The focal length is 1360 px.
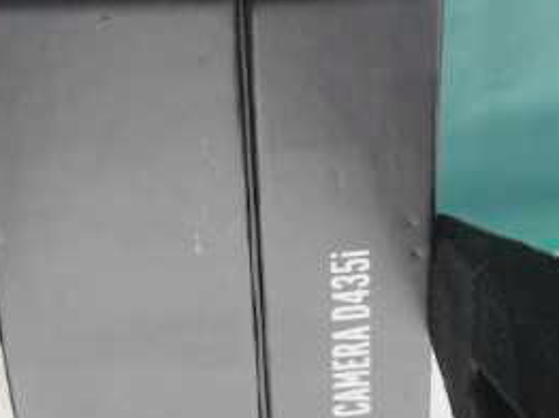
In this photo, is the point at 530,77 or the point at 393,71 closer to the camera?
the point at 393,71

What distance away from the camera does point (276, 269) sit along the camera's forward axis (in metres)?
0.156

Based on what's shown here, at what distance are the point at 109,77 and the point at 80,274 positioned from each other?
2.5 cm

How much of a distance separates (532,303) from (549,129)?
16.73 inches

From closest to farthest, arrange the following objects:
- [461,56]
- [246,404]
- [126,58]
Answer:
[126,58] → [246,404] → [461,56]

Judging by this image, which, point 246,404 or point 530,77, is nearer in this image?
point 246,404

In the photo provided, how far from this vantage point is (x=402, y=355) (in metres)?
0.164

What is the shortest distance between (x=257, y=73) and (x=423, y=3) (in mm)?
19

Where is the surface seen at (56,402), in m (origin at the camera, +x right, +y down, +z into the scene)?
(-0.027, 0.023, 0.163)

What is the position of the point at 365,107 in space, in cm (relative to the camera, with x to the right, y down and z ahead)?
(0.9, -1.1, 14.6)

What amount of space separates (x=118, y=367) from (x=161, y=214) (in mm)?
22

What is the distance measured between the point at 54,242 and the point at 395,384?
4.5cm

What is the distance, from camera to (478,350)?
13.9cm

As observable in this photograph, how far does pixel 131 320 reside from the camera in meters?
0.159

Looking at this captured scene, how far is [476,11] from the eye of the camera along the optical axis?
50.5 centimetres

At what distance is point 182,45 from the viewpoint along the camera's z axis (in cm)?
14.1

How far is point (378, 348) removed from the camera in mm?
163

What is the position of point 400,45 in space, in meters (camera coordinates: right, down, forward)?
(0.013, -0.017, 0.143)

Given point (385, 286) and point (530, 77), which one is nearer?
point (385, 286)

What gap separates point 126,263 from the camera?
0.507ft

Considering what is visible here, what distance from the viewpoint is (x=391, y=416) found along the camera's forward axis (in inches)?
6.61

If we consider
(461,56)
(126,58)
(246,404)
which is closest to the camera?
(126,58)
